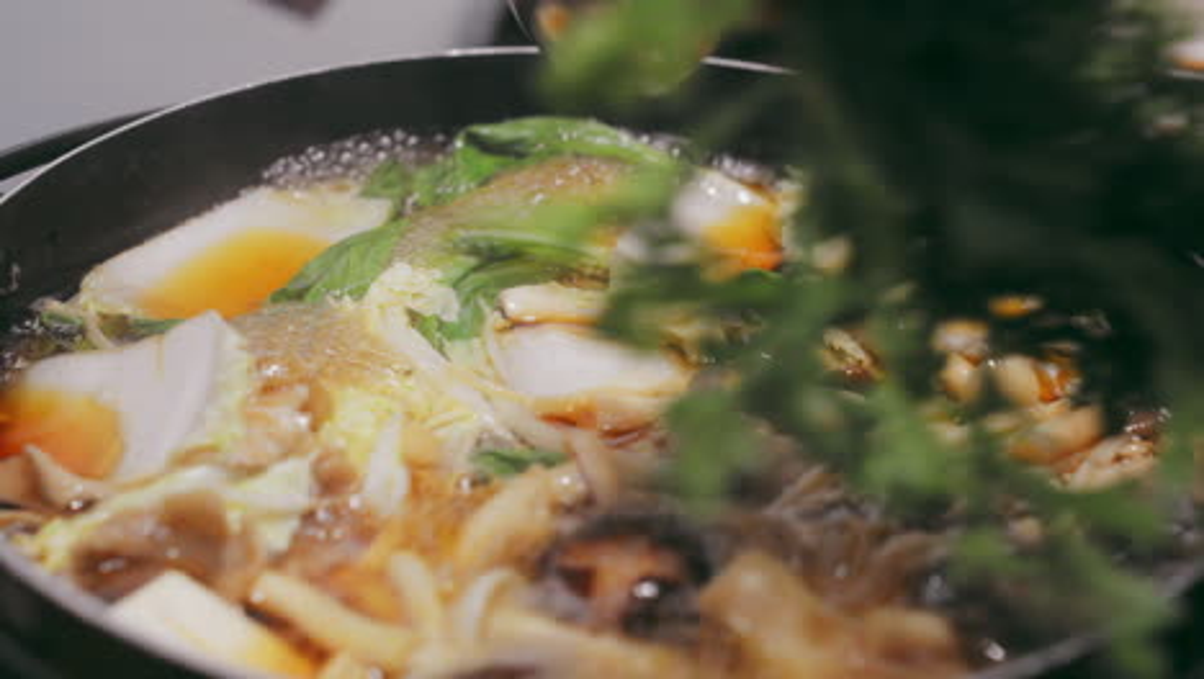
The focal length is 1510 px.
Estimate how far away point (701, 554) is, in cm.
22.9
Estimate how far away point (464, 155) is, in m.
0.330
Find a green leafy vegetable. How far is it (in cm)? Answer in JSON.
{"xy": [456, 183], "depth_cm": 32.4}
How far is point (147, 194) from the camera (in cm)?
30.9
